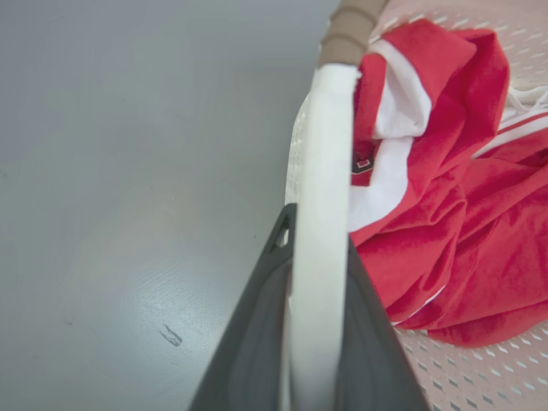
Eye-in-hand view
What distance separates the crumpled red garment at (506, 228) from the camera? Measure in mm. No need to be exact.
162
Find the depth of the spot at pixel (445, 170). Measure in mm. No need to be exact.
132
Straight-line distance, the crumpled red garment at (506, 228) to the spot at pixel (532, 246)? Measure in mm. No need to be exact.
20
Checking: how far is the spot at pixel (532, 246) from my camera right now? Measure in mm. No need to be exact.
157
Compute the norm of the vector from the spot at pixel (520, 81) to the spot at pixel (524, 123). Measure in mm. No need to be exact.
29
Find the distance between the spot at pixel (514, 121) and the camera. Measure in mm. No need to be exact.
181
